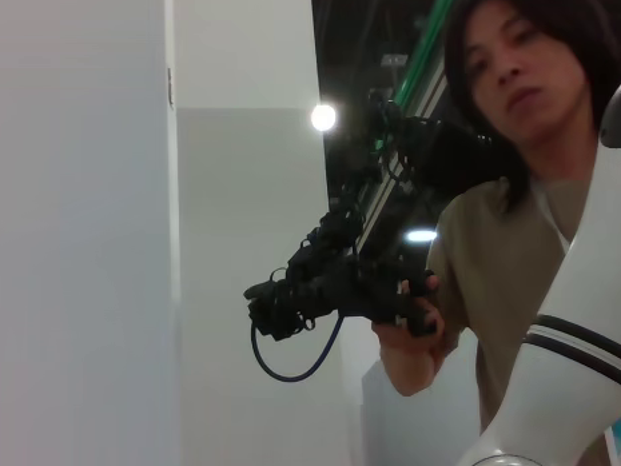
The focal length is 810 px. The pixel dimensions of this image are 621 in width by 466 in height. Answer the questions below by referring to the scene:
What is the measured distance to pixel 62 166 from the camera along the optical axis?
2.682 ft

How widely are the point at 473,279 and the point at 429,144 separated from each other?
0.221 meters

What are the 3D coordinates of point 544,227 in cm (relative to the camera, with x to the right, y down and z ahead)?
(30.7, -0.7, 107.4)

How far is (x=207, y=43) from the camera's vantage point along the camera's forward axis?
2081mm

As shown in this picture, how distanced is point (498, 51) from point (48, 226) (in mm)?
585

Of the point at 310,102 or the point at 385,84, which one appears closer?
the point at 310,102

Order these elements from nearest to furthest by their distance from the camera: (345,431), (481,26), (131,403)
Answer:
(131,403)
(481,26)
(345,431)

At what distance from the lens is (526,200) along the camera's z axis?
1.108 m

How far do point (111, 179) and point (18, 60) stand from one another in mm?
163

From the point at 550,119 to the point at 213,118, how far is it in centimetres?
112.2

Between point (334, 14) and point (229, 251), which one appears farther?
point (334, 14)

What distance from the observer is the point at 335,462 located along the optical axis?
1.734 metres

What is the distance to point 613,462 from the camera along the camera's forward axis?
3.361 feet

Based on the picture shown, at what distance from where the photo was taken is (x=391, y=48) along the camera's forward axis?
4.912 m

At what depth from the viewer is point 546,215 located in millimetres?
1074

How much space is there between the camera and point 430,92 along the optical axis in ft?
14.942

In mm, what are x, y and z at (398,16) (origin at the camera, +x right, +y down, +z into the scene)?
(498, -1224, 4662)

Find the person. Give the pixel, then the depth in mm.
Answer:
[530,202], 1100 mm
